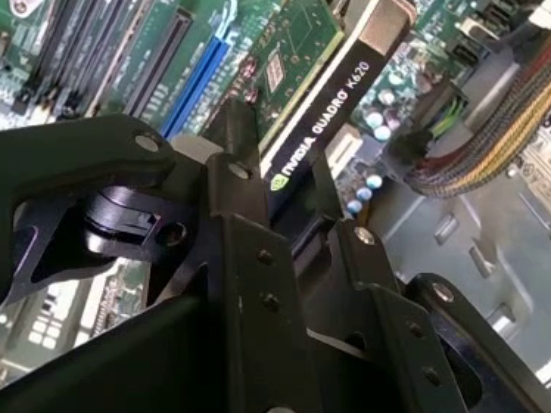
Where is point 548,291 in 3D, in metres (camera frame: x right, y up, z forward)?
(0.095, -0.029, 0.209)

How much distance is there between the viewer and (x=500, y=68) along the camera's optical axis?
0.277 m

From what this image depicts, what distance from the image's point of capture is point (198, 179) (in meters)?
0.121

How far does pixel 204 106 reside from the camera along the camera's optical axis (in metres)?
0.293

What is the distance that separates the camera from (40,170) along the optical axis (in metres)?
0.086

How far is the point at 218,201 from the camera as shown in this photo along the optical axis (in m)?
0.108

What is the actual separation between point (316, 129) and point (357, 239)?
28 millimetres

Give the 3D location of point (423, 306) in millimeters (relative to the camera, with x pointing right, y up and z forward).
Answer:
(30, -20, 121)

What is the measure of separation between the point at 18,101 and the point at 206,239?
21.9 cm

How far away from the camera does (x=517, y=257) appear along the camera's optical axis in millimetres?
227

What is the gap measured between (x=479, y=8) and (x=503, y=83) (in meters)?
0.037

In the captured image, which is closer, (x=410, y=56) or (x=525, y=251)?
(x=525, y=251)

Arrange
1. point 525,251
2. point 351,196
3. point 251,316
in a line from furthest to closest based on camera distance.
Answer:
point 351,196, point 525,251, point 251,316

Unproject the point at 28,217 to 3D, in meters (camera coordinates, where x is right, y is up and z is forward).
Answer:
(-0.037, -0.002, 0.086)

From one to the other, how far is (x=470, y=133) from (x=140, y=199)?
0.699ft

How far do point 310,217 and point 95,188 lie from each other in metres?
0.055

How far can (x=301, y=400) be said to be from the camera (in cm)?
7.2

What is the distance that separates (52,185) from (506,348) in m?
0.087

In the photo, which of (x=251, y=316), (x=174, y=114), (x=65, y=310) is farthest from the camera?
(x=174, y=114)

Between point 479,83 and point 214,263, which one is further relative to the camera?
point 479,83

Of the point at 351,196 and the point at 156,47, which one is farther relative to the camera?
the point at 351,196

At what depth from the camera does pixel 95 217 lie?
0.348 ft

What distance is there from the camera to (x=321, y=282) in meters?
0.122
